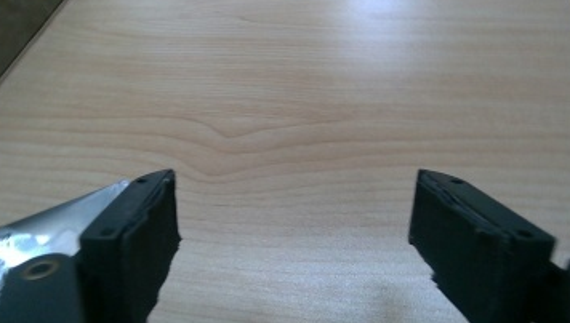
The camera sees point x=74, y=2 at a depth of 11.8 in.
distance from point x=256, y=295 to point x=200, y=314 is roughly 1.0 in
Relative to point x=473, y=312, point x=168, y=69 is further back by 6.1 in.
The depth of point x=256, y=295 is 5.6 in.
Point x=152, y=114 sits 8.2 in from the camera.
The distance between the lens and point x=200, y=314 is 5.5 in.
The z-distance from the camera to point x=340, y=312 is 5.3 in.
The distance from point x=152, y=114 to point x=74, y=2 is 7.2 in.
